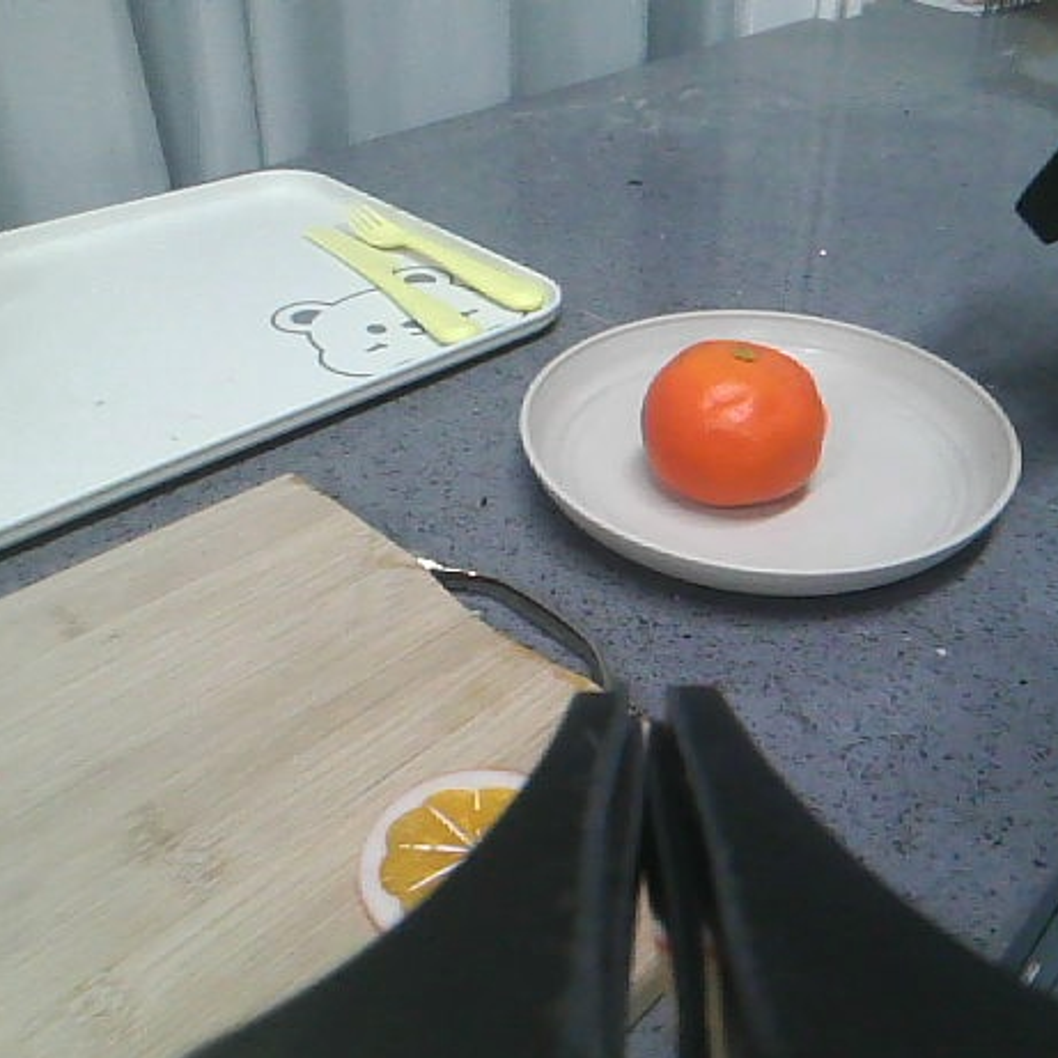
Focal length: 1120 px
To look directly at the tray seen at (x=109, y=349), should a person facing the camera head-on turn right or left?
Right
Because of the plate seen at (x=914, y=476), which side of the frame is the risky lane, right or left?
Right
